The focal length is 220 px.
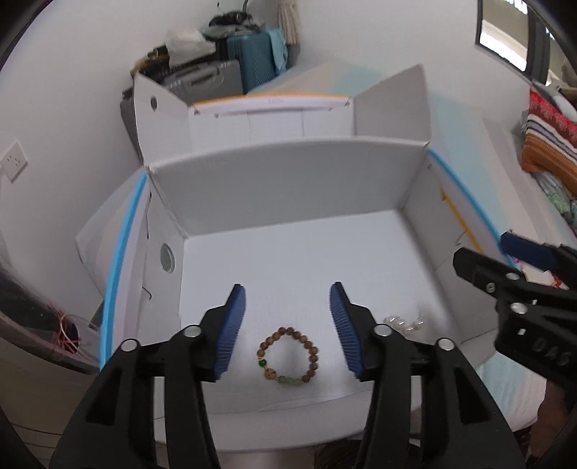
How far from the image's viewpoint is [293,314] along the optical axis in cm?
22.7

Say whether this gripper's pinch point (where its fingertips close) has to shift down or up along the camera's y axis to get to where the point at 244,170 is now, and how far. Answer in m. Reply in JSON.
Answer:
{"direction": "up", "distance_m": 0.105}

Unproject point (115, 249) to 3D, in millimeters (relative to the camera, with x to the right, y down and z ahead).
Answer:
(-133, 9, 134)

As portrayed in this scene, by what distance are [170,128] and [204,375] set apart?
0.324 m

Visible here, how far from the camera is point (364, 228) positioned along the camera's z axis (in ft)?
0.965

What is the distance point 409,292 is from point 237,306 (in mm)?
223

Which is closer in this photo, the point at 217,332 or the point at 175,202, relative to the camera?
the point at 217,332

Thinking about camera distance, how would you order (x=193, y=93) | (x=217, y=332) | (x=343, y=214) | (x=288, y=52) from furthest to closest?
(x=288, y=52), (x=193, y=93), (x=343, y=214), (x=217, y=332)

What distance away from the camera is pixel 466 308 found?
188 mm

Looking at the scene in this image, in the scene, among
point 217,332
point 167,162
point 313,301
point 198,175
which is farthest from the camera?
point 313,301

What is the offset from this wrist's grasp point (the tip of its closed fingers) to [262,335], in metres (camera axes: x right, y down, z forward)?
(-0.025, 0.067, 0.083)

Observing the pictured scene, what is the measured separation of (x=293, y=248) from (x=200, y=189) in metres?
0.133

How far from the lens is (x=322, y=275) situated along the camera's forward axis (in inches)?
10.02

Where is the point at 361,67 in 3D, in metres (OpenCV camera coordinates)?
(0.414, -0.931, 0.902)

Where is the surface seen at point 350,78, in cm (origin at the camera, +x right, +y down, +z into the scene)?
(29.9, -74.0, 80.8)

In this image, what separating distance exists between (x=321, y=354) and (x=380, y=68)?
1305mm

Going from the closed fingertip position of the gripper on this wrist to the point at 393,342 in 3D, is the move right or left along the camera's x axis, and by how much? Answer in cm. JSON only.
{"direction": "right", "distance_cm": 4.0}

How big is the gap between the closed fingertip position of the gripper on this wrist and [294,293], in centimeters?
11.5

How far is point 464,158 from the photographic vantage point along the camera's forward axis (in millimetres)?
465

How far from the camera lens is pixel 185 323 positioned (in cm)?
21.9

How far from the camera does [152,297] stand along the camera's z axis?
173mm

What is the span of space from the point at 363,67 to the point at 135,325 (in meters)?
1.365

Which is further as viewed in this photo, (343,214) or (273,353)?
(343,214)

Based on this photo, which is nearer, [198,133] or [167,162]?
[167,162]

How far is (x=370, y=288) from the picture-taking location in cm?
24.2

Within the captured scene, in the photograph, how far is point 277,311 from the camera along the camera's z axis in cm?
22.9

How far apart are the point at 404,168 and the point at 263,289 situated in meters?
0.233
